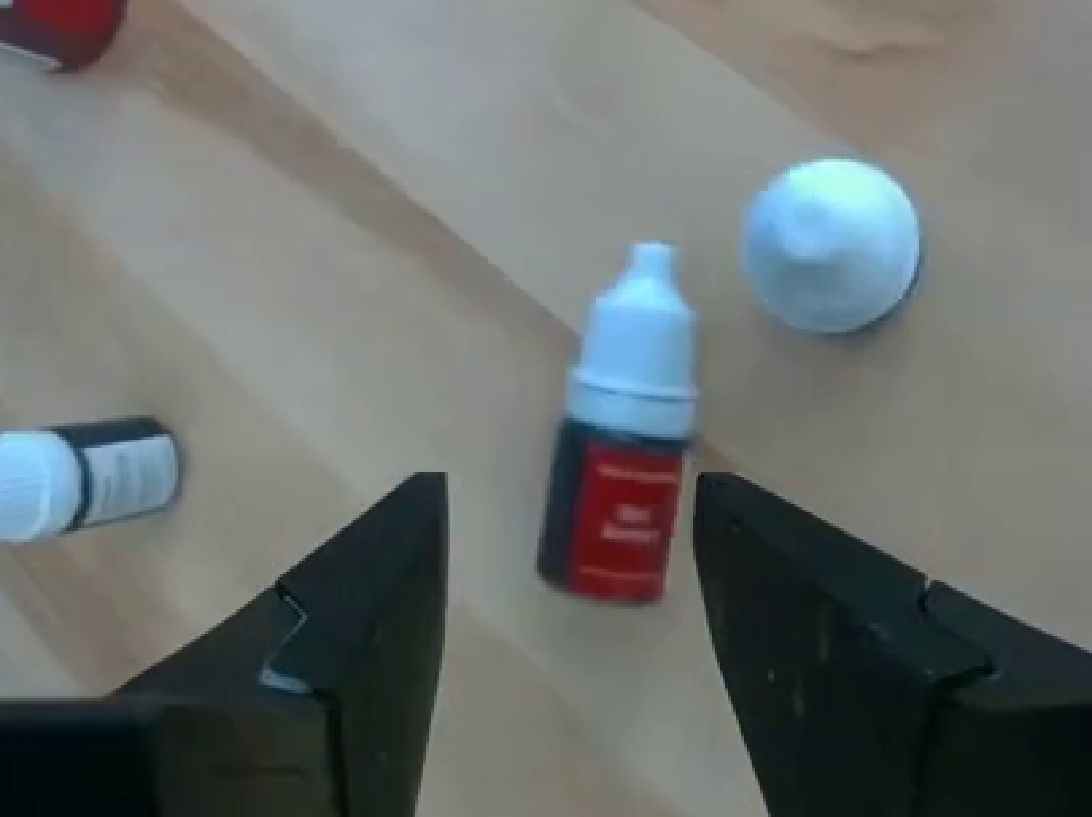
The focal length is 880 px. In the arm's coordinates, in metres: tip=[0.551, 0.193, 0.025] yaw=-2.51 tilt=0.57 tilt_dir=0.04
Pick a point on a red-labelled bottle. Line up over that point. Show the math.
Red-labelled bottle: at (618, 462)
Where the gripper would land: (609, 512)
Gap right in the image ≈ 0.001 m
Gap up in the image ≈ 0.007 m
Image right, in the arm's axes = (cos(yaw), sin(yaw)) = (cos(-2.51), sin(-2.51)) = (-0.807, -0.590)
Image up, in the arm's axes = (-sin(yaw), cos(yaw)) = (0.590, -0.807)
Move = gap right × image right + gap up × image up = 0.001 × (-0.807, -0.590) + 0.007 × (0.590, -0.807) = (0.003, -0.006) m
New position = tip + move = (0.551, 0.193) + (0.003, -0.006) = (0.554, 0.187) m
Distance to move = √(0.003² + (-0.006)²) = 0.007 m
Lined up already (within 0.02 m)? 0.007 < 0.02, so yes
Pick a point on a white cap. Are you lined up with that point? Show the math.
White cap: at (829, 244)
Where the gripper would land: (609, 512)
Gap right in the image ≈ 0.027 m
Gap up in the image ≈ 0.034 m
Image right, in the arm's axes = (cos(yaw), sin(yaw)) = (cos(-2.51), sin(-2.51)) = (-0.807, -0.590)
Image up, in the arm's axes = (-sin(yaw), cos(yaw)) = (0.590, -0.807)
Move = gap right × image right + gap up × image up = 0.027 × (-0.807, -0.590) + 0.034 × (0.590, -0.807) = (-0.002, -0.043) m
New position = tip + move = (0.551, 0.193) + (-0.002, -0.043) = (0.549, 0.150) m
Distance to move = √((-0.002)² + (-0.043)²) = 0.043 m
Lined up (within 0.02 m)? 0.043 ≥ 0.02, so no
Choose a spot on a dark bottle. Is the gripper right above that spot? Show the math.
Dark bottle: at (41, 481)
Where the gripper would land: (609, 512)
Gap right in the image ≈ -0.091 m
Gap up in the image ≈ -0.001 m
Image right, in the arm's axes = (cos(yaw), sin(yaw)) = (cos(-2.51), sin(-2.51)) = (-0.807, -0.590)
Image up, in the arm's axes = (-sin(yaw), cos(yaw)) = (0.590, -0.807)
Move = gap right × image right + gap up × image up = -0.091 × (-0.807, -0.590) + (-0.001) × (0.590, -0.807) = (0.073, 0.054) m
New position = tip + move = (0.551, 0.193) + (0.073, 0.054) = (0.624, 0.247) m
Distance to move = √(0.073² + 0.054²) = 0.091 m
Lined up (within 0.02 m)? 0.091 ≥ 0.02, so no
